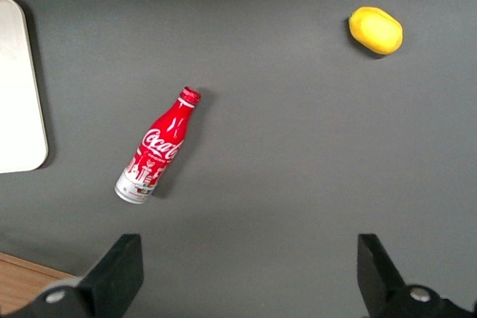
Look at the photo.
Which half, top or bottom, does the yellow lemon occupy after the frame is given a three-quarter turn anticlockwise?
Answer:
bottom
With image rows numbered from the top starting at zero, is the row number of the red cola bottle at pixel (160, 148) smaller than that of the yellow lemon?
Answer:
no
